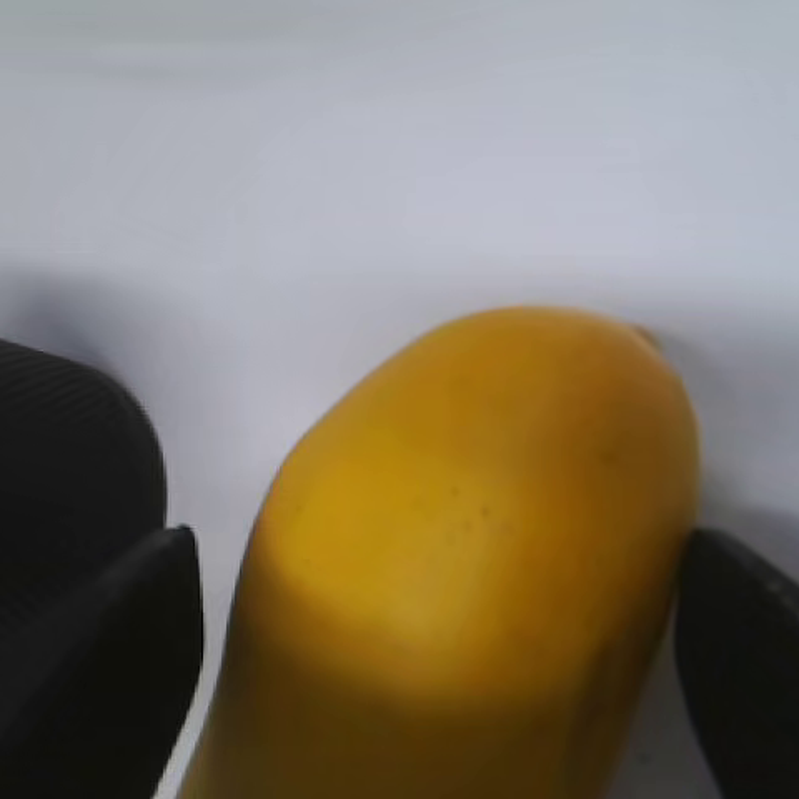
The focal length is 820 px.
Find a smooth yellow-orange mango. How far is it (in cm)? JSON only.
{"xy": [455, 595], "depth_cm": 9.2}
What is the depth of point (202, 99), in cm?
20.2
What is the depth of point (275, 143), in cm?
19.1
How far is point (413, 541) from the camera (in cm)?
9.4
